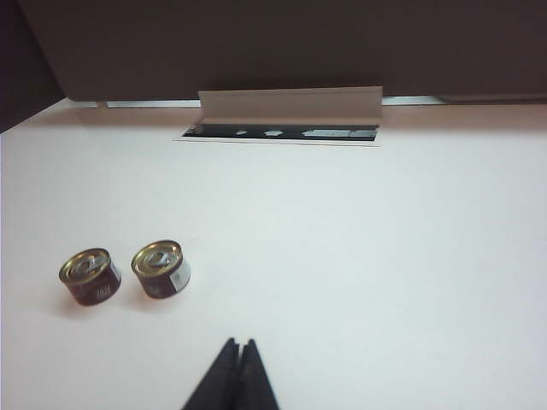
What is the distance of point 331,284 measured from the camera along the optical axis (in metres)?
0.402

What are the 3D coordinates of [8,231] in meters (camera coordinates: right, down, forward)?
(-0.404, 0.042, 0.585)

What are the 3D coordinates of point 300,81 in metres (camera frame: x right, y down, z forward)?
(0.042, -0.236, 0.751)

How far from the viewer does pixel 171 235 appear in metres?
0.515

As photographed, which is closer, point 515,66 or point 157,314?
point 157,314

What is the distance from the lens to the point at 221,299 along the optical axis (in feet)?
1.345

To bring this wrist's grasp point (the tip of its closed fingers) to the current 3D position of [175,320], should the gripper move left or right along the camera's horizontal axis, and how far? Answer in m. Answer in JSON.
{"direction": "left", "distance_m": 0.096}

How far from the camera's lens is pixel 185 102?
920mm

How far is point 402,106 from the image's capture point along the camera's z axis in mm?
724

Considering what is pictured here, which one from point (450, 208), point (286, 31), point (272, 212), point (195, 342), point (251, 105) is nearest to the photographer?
point (195, 342)

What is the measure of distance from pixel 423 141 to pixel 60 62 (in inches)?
33.61

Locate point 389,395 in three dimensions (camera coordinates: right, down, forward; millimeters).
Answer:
(86, 149, 303)

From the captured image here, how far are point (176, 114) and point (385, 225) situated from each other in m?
0.595

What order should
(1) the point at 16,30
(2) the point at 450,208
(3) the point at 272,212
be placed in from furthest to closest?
(1) the point at 16,30 → (3) the point at 272,212 → (2) the point at 450,208

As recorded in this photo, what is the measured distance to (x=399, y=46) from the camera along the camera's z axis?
2.128 feet

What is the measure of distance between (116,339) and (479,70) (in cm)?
64.9

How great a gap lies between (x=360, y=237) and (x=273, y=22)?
44.7 cm

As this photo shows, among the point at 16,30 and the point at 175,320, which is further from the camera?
the point at 16,30

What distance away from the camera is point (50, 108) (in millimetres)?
1061

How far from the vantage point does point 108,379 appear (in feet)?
1.164

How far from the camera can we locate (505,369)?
30.5 cm

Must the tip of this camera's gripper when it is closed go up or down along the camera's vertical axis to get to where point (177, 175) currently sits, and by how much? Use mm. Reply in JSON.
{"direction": "up", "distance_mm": 84}

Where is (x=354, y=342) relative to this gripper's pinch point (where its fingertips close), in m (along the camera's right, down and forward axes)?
(0.076, 0.085, 0.249)

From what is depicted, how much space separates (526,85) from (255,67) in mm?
471

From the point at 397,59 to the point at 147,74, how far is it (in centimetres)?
53.6

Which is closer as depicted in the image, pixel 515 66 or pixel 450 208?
pixel 450 208

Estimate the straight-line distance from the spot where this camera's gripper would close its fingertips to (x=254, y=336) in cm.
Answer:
28.5
